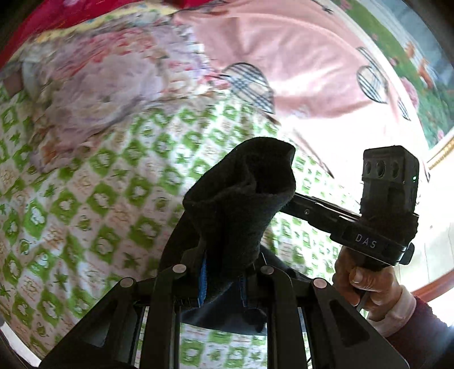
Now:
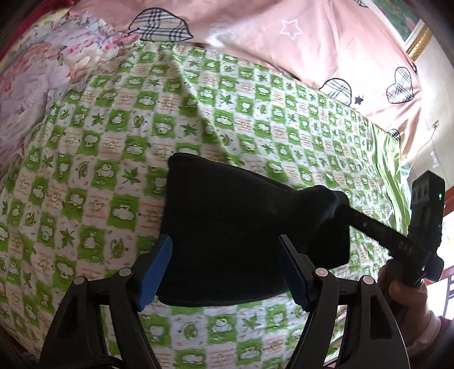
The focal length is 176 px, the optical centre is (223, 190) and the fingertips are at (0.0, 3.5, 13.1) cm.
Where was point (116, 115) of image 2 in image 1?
[199, 165]
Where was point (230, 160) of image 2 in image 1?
[274, 240]
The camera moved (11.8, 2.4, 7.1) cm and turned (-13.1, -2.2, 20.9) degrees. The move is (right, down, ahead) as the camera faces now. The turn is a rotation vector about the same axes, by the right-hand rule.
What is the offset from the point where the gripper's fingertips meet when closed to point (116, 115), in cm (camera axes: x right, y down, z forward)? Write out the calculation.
Match in image 1: (199, 165)
Lens distortion: too large to triangulate
Estimated depth ≈ 22.9 cm
Right of the camera ≈ -17.6 cm
Down from the camera ≈ -12.4 cm
Offset = (right, down, depth) - fingertips = (-17.6, -12.4, 22.9) - (0.0, 3.5, 13.1) = (-17.6, -15.9, 9.8) cm
Would closing now pinch that exact spot? no
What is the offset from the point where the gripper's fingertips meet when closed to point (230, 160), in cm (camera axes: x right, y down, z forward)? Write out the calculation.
Match in image 1: (274, 240)
Lens distortion: too large to triangulate
Estimated depth ≈ 26.0 cm
Right of the camera ≈ 1.1 cm
Down from the camera ≈ -4.6 cm
Offset = (right, down, depth) - fingertips = (1.1, -4.6, 26.0) - (0.0, 3.5, 13.1) = (1.1, -8.1, 12.9) cm
Would closing now pinch that exact spot? no
